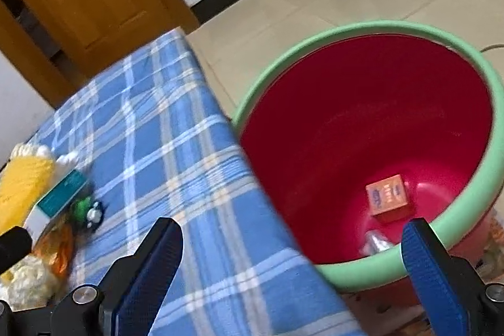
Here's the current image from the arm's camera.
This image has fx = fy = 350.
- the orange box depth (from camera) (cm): 43
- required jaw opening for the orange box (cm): 5
